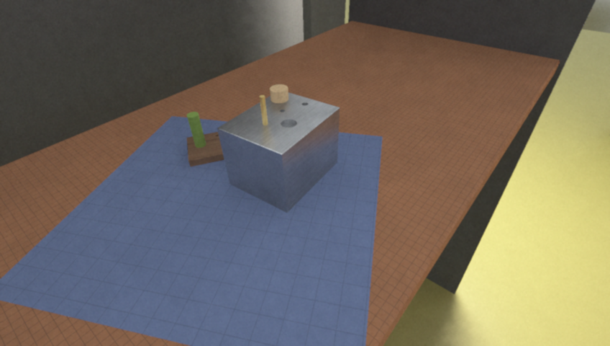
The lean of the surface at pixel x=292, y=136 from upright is 90°.
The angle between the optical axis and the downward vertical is 51°.
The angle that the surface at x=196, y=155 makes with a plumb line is 89°.
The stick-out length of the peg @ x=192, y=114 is 5 cm.
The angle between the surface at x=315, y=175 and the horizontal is 90°.
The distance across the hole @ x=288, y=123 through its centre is 2 cm.
